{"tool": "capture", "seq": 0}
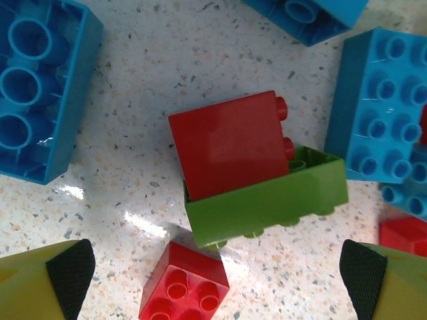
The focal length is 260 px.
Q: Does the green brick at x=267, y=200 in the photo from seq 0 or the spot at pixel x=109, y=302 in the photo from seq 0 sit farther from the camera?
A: spot at pixel x=109, y=302 in the photo from seq 0
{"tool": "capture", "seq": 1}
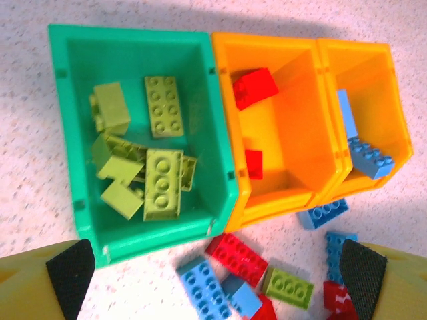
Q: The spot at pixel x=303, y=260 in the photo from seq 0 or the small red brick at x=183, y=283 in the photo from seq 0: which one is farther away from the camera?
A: spot at pixel x=303, y=260 in the photo from seq 0
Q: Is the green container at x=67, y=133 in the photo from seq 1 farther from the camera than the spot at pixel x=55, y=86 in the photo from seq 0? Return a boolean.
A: true
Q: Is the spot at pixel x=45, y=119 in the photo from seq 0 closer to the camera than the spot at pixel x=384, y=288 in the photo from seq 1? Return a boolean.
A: false
